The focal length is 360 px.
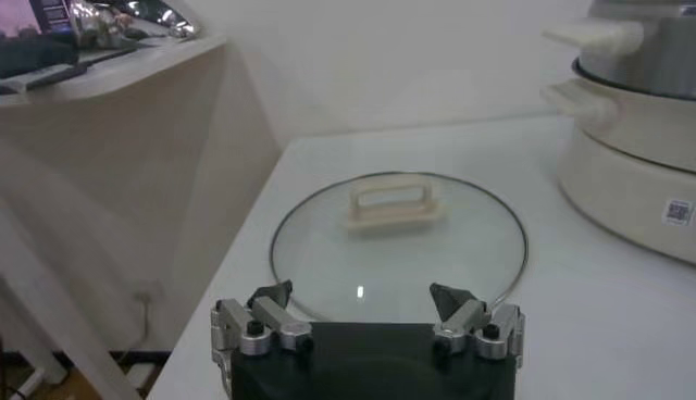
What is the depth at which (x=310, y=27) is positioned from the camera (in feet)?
1.944

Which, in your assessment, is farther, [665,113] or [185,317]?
[185,317]

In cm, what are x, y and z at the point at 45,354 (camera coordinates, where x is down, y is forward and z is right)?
(48.0, 111.2, -95.5)

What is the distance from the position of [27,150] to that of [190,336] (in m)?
0.751

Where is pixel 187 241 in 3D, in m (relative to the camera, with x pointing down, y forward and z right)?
(0.097, 0.868, -0.394)

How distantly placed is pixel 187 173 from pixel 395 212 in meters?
0.555

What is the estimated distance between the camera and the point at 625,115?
303mm

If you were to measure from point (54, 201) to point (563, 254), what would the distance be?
1.034 meters

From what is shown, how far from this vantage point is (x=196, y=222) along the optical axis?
83.5cm

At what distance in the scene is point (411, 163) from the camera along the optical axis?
1.794 ft

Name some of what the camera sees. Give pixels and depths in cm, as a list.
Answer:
- steamer (636,114): 29.5 cm
- cover (398,233): 40.8 cm

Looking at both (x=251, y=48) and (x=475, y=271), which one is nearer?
(x=475, y=271)

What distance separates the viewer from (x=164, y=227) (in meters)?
0.851

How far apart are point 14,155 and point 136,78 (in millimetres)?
645

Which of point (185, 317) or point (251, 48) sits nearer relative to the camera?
point (251, 48)

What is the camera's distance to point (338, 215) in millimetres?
448

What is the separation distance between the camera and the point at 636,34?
27.5cm

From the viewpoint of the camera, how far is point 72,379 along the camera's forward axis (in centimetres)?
114.4
